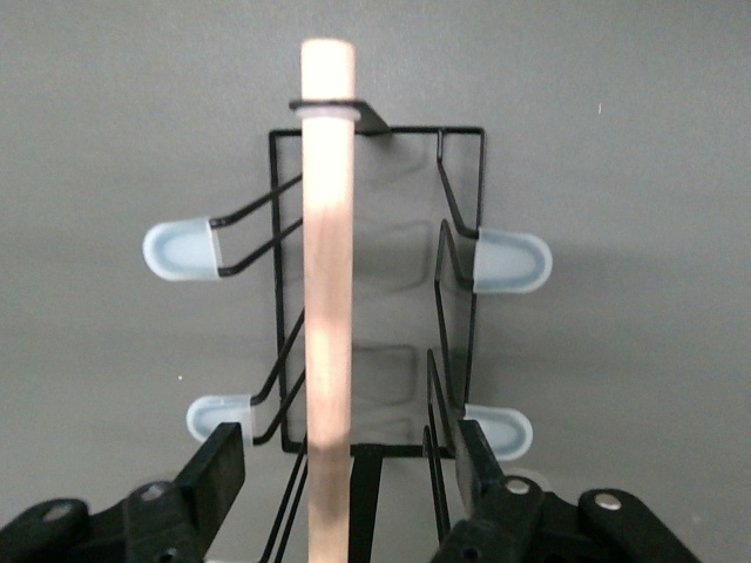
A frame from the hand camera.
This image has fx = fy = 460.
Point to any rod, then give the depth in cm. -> (x=330, y=235), 12 centimetres
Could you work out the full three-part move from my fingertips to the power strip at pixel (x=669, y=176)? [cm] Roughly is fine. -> not in this picture
